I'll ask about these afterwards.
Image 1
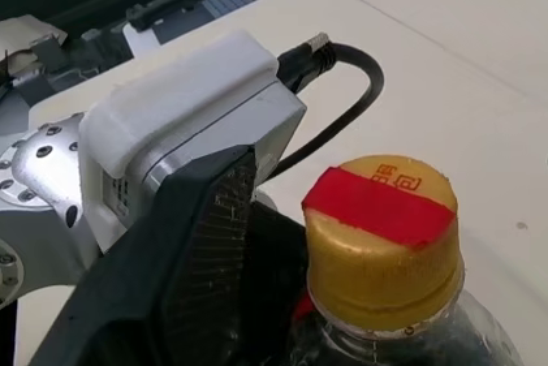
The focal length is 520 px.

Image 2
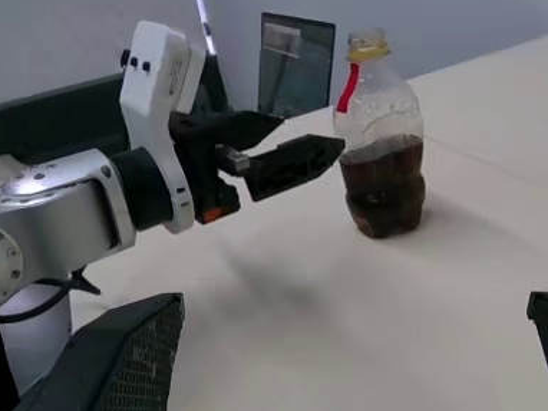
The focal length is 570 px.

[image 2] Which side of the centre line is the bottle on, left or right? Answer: right
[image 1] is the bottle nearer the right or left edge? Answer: right
